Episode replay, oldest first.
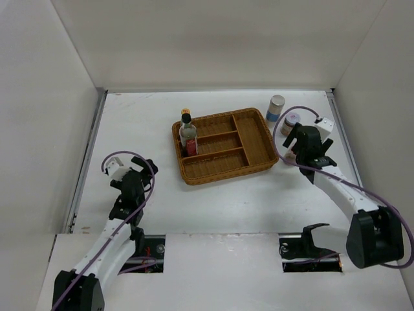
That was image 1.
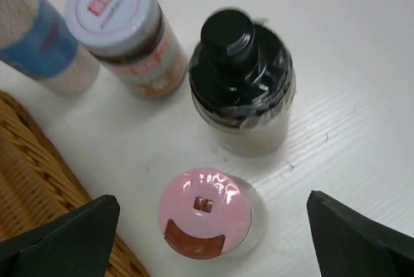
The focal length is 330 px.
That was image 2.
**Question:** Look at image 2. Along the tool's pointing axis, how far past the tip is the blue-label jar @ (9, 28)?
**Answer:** 128 mm

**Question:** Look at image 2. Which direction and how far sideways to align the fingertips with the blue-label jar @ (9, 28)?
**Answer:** Left 138 mm

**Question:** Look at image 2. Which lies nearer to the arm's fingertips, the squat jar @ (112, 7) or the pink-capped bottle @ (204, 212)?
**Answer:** The pink-capped bottle

